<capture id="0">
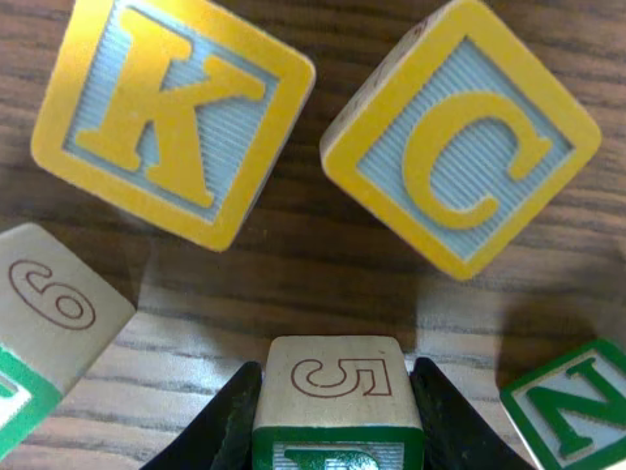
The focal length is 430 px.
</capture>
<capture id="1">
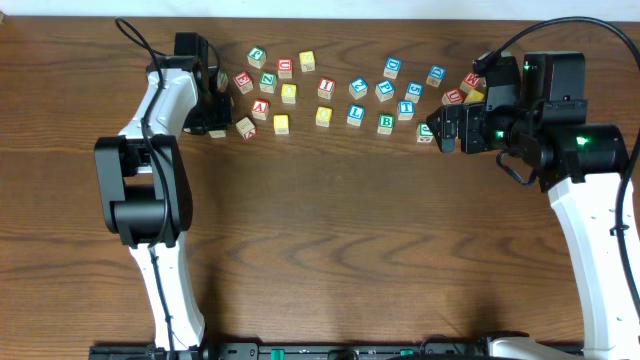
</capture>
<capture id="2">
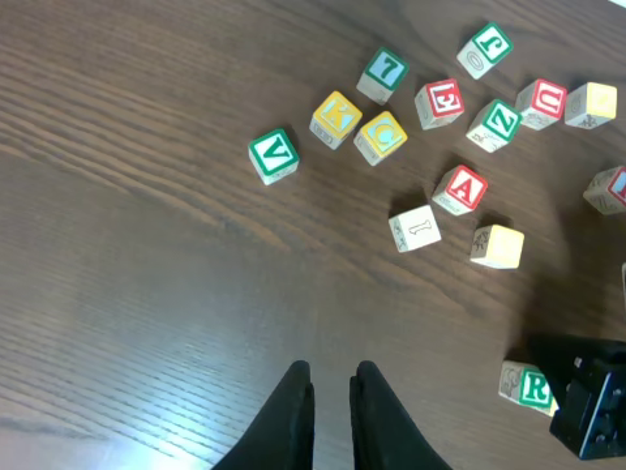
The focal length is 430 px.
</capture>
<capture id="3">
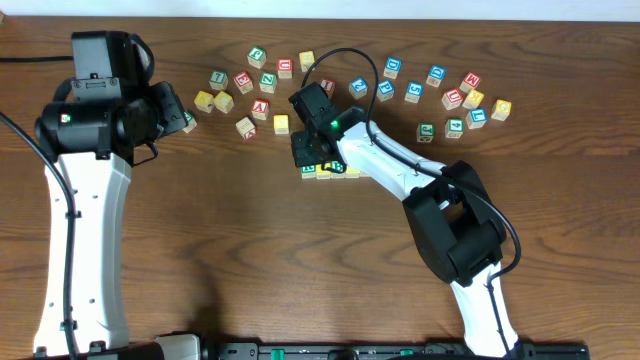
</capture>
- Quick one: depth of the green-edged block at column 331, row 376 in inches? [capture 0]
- around 3.3 in
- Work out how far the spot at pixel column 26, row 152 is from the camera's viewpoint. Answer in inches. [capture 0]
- around 3.5 in
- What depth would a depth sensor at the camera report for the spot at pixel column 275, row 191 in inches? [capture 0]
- around 3.6 in
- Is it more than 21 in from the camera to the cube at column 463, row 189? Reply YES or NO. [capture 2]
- NO
